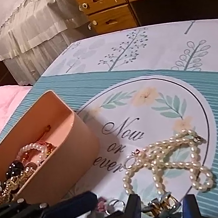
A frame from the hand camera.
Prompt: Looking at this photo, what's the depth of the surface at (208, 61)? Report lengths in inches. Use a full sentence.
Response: The estimated depth of the surface at (208, 61) from the camera is 9.2 in.

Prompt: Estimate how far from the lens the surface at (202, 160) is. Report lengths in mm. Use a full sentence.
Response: Looking through the camera, the surface at (202, 160) is about 154 mm away.

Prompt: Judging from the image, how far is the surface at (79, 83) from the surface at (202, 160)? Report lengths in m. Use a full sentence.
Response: In the real scene, the surface at (79, 83) and the surface at (202, 160) are separated by 0.253 m, point to point.

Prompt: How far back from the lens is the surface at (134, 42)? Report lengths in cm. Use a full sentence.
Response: The range from the camera to the surface at (134, 42) is 36.2 cm.

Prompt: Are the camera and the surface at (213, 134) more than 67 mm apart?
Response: yep

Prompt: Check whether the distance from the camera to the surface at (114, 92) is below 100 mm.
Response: nope

